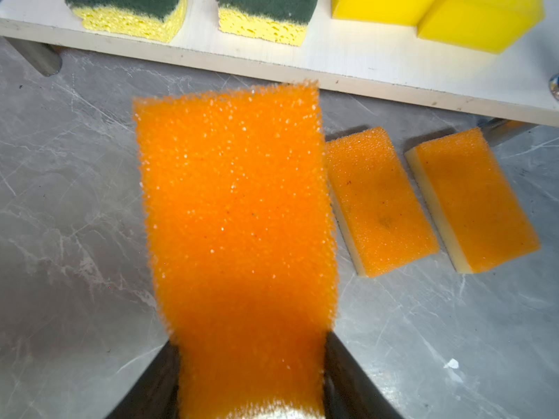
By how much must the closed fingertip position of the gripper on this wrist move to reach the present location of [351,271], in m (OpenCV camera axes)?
(0.074, 0.002, 0.125)

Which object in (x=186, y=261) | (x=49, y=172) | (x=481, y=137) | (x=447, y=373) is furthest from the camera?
(x=481, y=137)

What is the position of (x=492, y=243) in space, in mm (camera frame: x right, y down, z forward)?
(182, 28, 226)

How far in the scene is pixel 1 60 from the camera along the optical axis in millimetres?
202

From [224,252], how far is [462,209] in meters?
0.233

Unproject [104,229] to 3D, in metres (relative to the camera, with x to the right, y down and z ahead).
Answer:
(-0.153, 0.016, 0.189)

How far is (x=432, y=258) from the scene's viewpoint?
23.6 centimetres

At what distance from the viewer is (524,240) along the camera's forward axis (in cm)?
23.3

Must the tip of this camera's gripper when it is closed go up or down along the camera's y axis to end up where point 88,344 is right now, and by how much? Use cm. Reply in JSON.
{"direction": "down", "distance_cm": 5.1}

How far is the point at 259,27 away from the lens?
167 millimetres

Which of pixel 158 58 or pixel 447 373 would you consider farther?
pixel 447 373

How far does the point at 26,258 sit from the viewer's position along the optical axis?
0.173m

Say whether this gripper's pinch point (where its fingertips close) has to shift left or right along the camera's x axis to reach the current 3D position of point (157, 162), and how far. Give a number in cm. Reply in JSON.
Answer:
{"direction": "left", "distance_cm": 3.1}

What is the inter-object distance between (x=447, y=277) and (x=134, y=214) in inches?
11.36

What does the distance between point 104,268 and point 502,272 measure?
35.9 centimetres

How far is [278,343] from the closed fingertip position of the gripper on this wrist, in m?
0.017

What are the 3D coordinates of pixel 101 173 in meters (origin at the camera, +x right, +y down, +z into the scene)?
(-0.164, -0.031, 0.198)

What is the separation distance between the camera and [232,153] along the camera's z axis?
3.25 inches

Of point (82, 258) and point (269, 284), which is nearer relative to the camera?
point (269, 284)

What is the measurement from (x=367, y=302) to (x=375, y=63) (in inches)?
7.26

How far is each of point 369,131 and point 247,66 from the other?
12.5 centimetres

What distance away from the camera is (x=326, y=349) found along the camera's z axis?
8.7 centimetres

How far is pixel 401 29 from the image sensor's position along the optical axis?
20.2cm

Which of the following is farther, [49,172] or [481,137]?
[481,137]

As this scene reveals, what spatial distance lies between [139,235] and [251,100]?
6.57 inches

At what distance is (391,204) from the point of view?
21.7 centimetres

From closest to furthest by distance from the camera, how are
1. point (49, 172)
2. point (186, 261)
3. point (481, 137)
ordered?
point (186, 261), point (49, 172), point (481, 137)
